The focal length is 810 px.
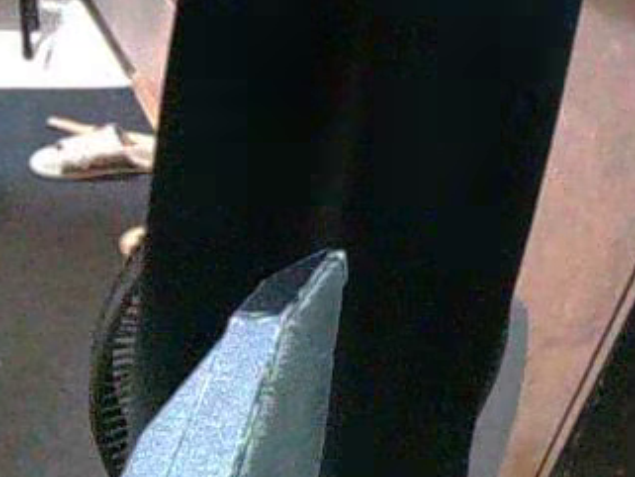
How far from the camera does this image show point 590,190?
0.647 m

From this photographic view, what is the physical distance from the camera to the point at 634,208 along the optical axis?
612mm

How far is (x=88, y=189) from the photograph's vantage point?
4.378ft

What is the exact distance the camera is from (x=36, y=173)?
133.9cm

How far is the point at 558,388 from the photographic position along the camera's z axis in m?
0.710

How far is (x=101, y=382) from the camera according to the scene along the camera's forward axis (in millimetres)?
597

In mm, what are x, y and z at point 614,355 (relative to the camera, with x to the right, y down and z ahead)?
(227, 90, 598)

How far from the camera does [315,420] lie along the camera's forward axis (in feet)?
0.315

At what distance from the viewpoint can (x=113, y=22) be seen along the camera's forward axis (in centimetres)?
164.1

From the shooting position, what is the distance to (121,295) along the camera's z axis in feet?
1.906

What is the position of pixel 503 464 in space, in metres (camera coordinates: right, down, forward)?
(0.184, 0.223, 0.793)

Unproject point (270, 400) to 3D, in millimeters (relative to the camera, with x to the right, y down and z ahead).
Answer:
(-4, 15, 80)
